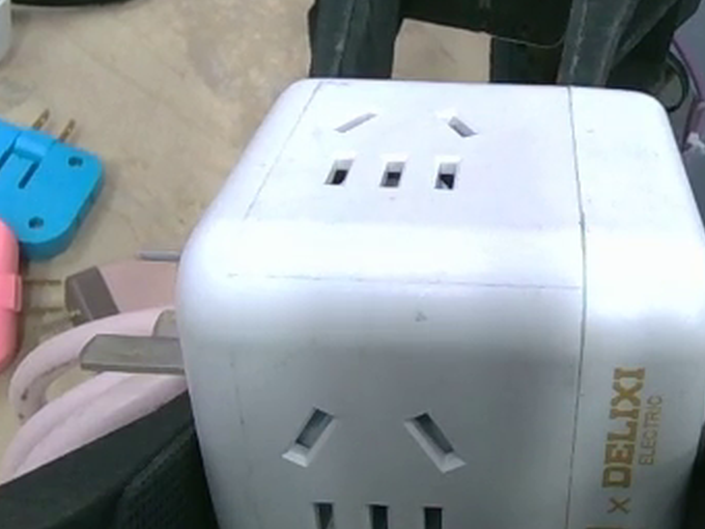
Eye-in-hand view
distance from camera to the spot at <641, 418>? Reply in plain English. The camera sees the spot at <641, 418> at a depth of 0.091 m.
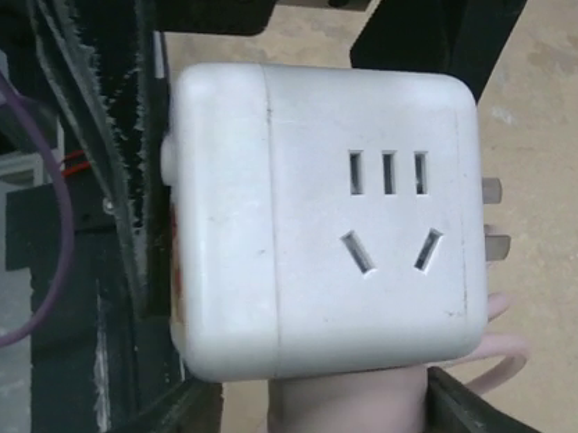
distance from camera to the spot at <243, 317>? Reply in plain English. The camera sees the spot at <243, 317> at a depth of 0.101 m.
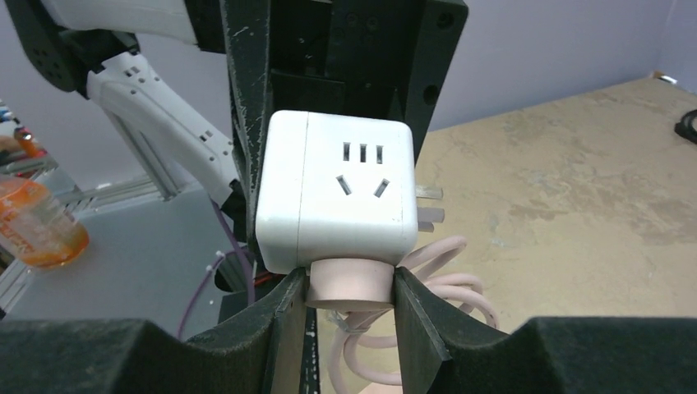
distance from camera to the spot at <382, 84>? Reply in plain English. The camera sees the spot at <382, 84> at a depth of 0.191 m.
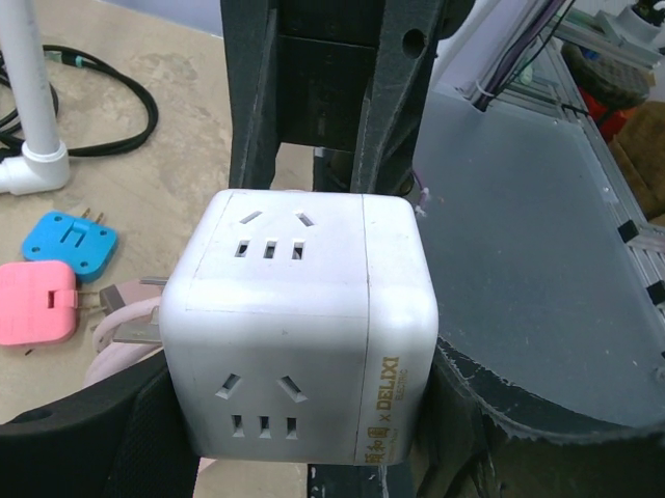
distance from camera to the spot at <167, 422>? Reply in plain English. The camera sees the spot at <167, 422> at a depth of 0.096 m.
